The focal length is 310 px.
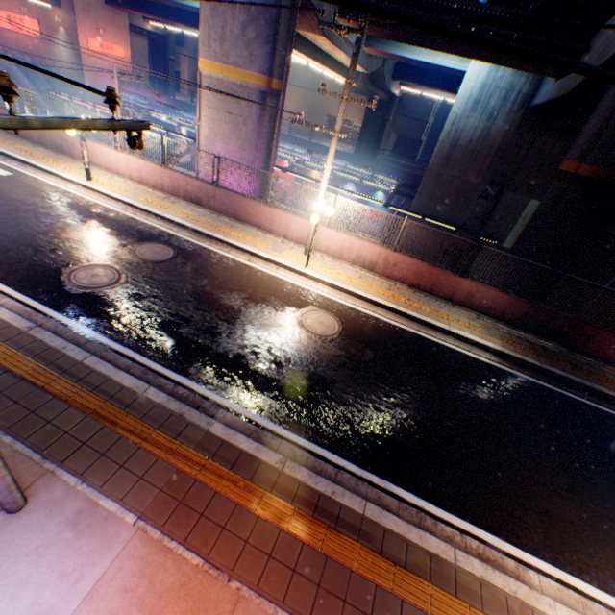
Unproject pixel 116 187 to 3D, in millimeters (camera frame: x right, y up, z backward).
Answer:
(-7957, 4991, -12828)

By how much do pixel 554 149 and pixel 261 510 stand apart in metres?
21.8

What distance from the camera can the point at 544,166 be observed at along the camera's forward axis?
17078 mm

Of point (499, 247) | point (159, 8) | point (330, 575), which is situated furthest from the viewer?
point (159, 8)

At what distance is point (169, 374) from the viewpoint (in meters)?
6.12

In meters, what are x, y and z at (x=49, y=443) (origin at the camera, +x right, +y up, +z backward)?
(-3.71, -1.96, -4.42)

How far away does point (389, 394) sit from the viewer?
23.1 feet

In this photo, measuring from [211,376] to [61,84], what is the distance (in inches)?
1822

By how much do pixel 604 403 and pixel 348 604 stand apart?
30.6ft

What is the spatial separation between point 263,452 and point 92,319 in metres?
4.91

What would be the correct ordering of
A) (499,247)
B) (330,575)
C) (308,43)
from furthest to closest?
(499,247) → (308,43) → (330,575)

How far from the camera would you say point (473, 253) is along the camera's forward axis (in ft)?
33.1

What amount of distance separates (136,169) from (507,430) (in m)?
16.3

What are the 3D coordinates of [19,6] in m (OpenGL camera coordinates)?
(-30.39, 31.81, -32.47)

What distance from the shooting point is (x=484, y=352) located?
9383 millimetres

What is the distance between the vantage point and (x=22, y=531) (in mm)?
3598

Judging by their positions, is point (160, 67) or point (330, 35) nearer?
point (330, 35)

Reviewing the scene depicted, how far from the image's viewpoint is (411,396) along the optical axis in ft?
23.5

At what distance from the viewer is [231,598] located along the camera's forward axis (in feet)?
11.6

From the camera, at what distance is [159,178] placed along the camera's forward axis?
13.3 meters

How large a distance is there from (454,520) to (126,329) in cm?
733

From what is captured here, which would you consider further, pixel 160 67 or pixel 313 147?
pixel 160 67

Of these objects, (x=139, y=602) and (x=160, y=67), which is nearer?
(x=139, y=602)
